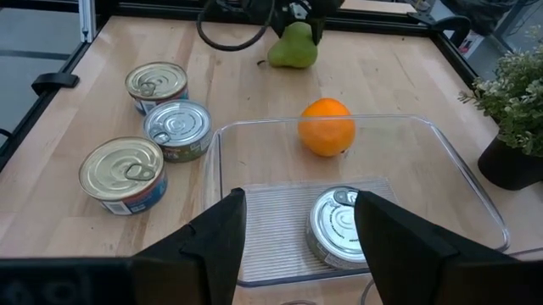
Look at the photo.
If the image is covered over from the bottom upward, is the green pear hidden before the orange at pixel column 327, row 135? No.
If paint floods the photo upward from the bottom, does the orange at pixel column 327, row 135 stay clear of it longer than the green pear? No.
